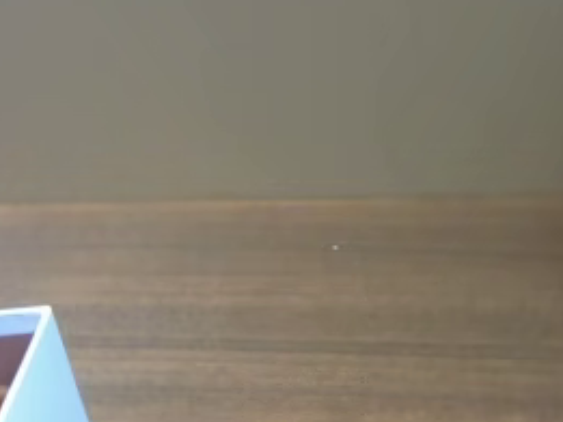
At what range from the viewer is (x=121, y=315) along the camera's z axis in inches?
19.63

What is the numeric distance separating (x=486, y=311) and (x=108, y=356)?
246 millimetres

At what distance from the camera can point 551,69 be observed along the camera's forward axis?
1.822ft

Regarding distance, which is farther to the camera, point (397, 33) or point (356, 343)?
point (397, 33)

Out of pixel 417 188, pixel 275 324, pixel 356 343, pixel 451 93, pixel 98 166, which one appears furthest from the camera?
pixel 98 166

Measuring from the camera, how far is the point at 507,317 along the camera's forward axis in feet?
1.443

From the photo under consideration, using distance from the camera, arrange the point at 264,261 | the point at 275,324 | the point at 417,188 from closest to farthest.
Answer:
1. the point at 275,324
2. the point at 264,261
3. the point at 417,188

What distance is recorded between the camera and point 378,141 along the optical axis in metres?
0.613

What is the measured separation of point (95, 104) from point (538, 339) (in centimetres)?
42.9

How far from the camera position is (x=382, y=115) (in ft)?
1.969

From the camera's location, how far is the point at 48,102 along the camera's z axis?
65.1 centimetres

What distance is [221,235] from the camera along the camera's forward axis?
0.596 metres

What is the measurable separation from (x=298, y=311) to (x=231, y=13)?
25.5 cm

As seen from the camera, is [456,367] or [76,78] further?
[76,78]

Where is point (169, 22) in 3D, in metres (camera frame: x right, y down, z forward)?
(-0.089, -0.153, 0.596)

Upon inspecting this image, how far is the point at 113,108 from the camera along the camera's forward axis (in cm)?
64.2

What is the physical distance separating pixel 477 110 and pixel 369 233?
14.0 centimetres

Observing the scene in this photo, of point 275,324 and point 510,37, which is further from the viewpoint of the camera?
point 510,37

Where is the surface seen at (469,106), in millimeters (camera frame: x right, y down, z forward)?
(160, -88, 583)

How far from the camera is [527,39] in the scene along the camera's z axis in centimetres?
54.8

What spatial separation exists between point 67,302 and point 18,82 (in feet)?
0.752

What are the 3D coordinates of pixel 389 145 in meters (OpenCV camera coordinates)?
(0.096, -0.057, 0.612)

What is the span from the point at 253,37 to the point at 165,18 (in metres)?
0.073
